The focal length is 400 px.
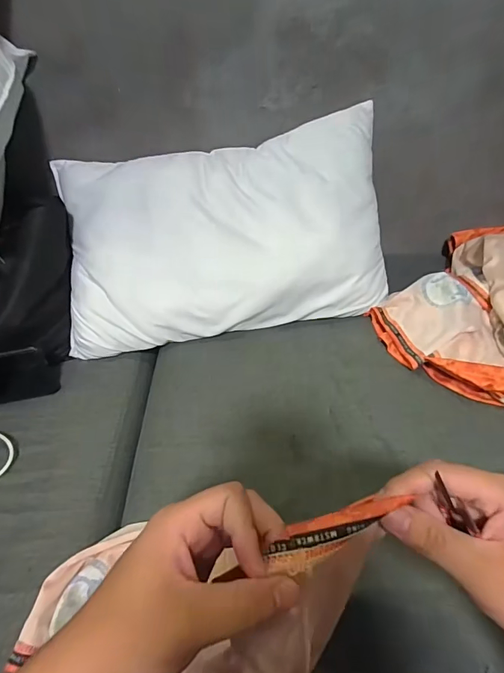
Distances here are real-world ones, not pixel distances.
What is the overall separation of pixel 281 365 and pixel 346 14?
1.593ft

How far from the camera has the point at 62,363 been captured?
602 millimetres

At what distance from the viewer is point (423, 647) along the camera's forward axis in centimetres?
34.0

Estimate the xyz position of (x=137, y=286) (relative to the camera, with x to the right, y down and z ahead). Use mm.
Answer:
(-164, -71, 577)

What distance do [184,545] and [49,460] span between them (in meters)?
0.342

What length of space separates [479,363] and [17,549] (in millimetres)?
559

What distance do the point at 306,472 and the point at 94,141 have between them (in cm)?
59.6

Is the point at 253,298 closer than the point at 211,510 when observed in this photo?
No

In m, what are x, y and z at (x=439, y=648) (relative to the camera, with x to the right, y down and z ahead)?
(0.157, 0.260, 0.338)

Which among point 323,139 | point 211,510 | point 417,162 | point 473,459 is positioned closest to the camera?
point 211,510

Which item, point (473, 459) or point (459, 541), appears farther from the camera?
point (473, 459)

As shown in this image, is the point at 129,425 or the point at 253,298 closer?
the point at 129,425

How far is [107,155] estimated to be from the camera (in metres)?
0.664

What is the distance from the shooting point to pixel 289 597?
0.206 m

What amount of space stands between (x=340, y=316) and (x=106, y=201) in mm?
391

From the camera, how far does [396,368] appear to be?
55.5cm

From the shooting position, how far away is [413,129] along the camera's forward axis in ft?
2.099

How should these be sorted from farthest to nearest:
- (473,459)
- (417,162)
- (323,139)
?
(417,162) > (323,139) > (473,459)

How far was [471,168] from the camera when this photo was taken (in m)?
0.705

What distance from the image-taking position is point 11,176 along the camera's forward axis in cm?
60.7

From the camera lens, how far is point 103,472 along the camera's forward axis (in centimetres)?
48.0

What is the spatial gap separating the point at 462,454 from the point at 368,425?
108mm

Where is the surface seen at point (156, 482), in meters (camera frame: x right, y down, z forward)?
(-0.105, 0.161, 0.447)
